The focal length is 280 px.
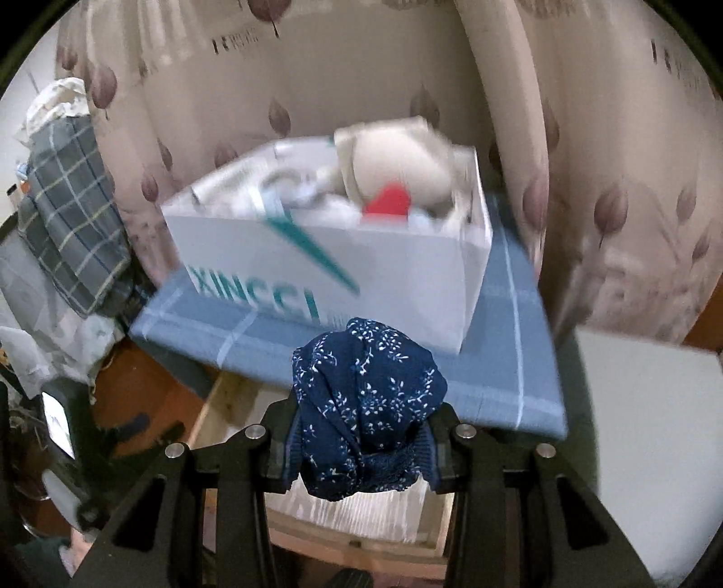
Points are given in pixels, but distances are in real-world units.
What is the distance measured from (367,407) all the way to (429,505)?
13.27 inches

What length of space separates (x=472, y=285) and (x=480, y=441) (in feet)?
0.39

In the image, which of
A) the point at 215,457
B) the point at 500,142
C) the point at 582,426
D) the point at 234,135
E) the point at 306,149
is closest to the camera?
the point at 215,457

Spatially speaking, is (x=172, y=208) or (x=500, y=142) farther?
(x=500, y=142)

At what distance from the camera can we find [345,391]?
0.09 m

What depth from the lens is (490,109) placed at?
26.4 centimetres

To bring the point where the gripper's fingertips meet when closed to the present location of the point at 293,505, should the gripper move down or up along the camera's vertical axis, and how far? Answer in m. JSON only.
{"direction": "down", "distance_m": 0.242}

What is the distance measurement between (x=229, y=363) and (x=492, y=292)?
263 millimetres

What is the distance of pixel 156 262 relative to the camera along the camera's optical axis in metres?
0.64

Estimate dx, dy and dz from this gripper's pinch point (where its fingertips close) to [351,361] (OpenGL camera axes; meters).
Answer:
(-0.004, 0.018, 0.036)

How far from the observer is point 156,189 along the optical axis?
534mm

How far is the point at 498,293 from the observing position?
0.27 m

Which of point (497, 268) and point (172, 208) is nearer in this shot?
point (172, 208)

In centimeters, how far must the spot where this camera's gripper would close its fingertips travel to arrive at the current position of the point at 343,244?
8.7

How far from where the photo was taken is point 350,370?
0.09m

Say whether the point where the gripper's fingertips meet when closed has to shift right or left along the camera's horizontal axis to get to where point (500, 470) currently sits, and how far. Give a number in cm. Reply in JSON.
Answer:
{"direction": "right", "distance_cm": 3.6}

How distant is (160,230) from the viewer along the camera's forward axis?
1.969 feet

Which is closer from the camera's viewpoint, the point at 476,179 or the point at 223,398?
the point at 476,179

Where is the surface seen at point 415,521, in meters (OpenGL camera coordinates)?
(0.075, -0.289, -0.289)

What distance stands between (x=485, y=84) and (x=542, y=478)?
38.5cm

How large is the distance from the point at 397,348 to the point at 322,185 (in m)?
0.27

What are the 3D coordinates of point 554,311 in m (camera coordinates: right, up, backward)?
(0.384, -0.010, -0.454)

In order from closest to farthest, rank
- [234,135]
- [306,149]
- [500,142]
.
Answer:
[500,142] → [306,149] → [234,135]

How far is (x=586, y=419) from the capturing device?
0.660ft

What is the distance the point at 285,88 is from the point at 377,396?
0.56 m

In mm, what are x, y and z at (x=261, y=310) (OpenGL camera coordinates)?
(-98, -4, -265)

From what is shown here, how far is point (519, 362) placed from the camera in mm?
206
